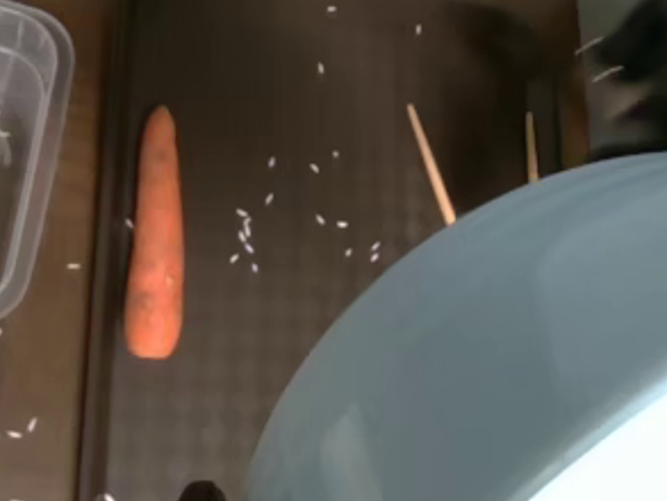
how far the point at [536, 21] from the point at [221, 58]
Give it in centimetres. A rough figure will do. 25
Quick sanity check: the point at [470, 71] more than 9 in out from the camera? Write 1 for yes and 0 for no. 1
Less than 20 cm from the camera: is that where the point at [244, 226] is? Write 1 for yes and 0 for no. 0
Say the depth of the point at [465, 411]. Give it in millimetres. 64
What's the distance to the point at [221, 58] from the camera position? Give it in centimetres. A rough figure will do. 43
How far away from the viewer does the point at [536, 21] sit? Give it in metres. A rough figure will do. 0.55
